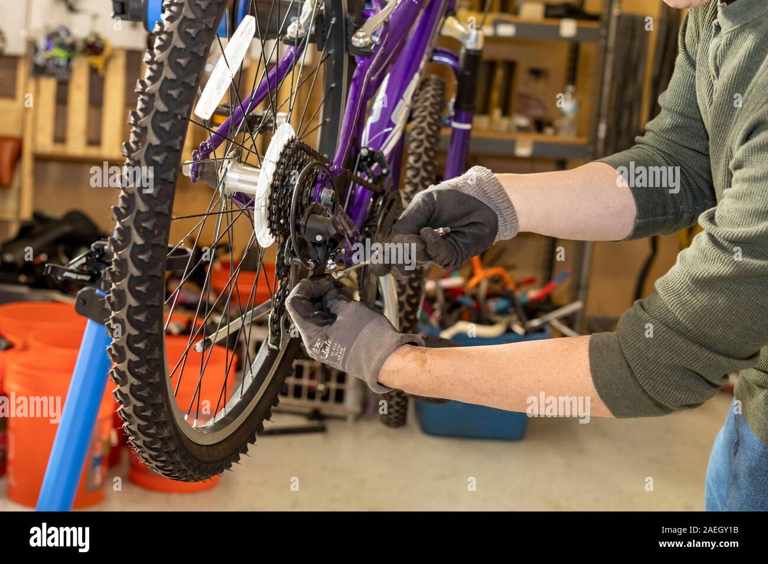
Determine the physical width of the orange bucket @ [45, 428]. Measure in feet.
0.8 feet

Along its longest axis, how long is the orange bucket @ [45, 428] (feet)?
1.2 feet

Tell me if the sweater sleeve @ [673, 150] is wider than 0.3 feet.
yes

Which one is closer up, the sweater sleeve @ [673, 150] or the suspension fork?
the sweater sleeve

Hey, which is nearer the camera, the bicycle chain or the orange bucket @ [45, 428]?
the bicycle chain

